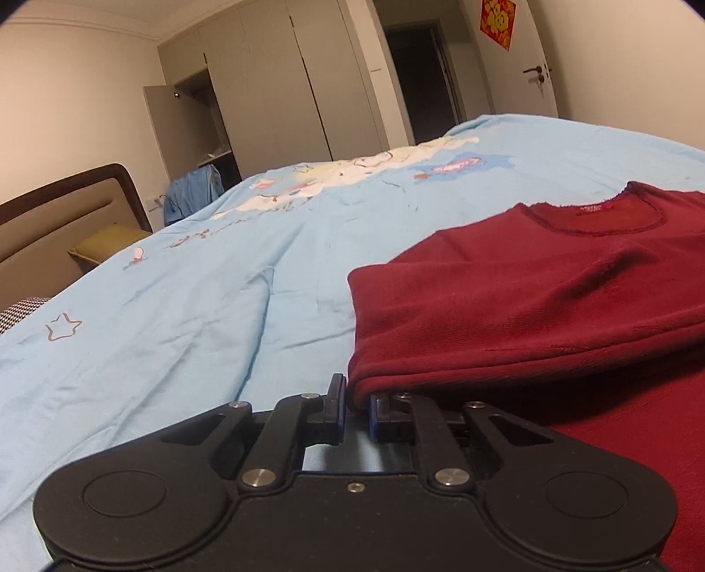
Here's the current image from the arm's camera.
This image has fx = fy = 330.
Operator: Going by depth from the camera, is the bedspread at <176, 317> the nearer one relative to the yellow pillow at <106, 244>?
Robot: Yes.
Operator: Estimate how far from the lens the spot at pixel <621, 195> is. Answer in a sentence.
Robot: Relative to the camera, the spot at pixel <621, 195> sits at a depth of 0.290 m.
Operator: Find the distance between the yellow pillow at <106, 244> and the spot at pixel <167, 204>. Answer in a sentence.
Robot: The segment joining the yellow pillow at <106, 244> and the spot at pixel <167, 204> has a length of 1.211 m.
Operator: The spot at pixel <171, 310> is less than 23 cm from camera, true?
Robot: No.
